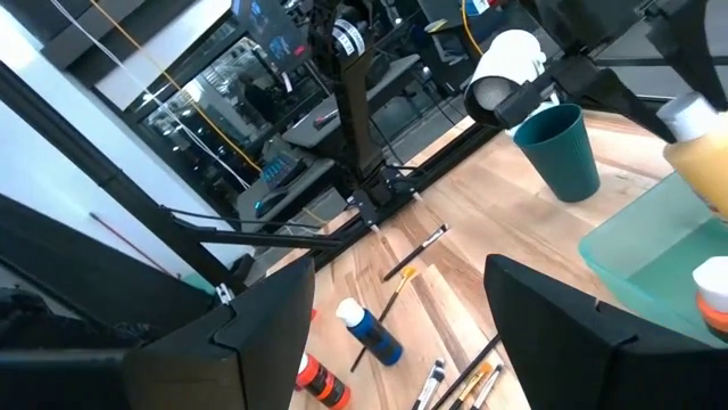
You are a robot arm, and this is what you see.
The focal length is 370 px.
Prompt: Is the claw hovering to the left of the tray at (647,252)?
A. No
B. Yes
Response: B

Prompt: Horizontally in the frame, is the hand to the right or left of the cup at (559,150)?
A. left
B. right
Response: A

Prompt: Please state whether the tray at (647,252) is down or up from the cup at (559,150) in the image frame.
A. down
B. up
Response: A

